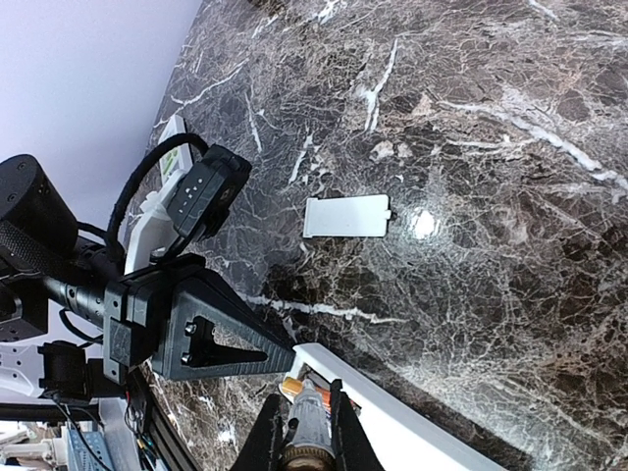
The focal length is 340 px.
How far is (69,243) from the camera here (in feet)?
0.585

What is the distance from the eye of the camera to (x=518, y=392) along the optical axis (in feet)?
0.386

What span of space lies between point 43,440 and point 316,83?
57.26 inches

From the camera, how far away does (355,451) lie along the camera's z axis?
6.2cm

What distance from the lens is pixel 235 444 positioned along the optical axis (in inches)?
9.74

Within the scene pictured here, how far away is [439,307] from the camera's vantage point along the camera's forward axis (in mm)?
154

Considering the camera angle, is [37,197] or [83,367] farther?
[83,367]

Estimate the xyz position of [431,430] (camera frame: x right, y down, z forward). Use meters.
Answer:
(0.059, 0.091, 0.132)

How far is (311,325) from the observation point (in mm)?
211

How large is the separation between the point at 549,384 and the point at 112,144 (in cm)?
65.3

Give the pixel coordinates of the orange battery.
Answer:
(293,389)

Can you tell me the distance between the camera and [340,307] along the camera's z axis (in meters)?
0.197

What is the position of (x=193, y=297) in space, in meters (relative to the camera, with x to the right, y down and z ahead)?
(-0.061, 0.034, 0.177)

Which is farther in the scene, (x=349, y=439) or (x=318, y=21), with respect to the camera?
(x=318, y=21)

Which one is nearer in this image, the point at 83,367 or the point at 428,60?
the point at 428,60

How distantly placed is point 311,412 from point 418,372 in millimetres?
98

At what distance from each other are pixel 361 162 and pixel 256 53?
20.8cm

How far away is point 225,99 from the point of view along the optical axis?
348mm
